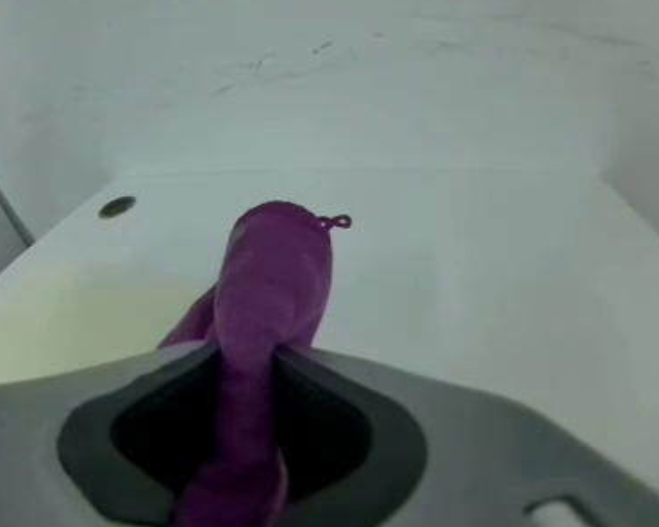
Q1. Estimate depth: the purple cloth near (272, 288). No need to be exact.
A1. From where the picture was taken, the purple cloth near (272, 288) is about 11 centimeters away.

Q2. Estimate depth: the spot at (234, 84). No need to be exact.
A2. From where the picture was taken, the spot at (234, 84) is about 32 centimeters away.

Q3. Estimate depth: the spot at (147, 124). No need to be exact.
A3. From where the picture was taken, the spot at (147, 124) is about 35 centimeters away.

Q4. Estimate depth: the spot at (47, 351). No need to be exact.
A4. From where the picture was taken, the spot at (47, 351) is about 17 centimeters away.

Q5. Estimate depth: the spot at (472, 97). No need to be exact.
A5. From where the picture was taken, the spot at (472, 97) is about 33 centimeters away.

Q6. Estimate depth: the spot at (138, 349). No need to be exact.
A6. From where the picture was taken, the spot at (138, 349) is about 19 centimeters away.

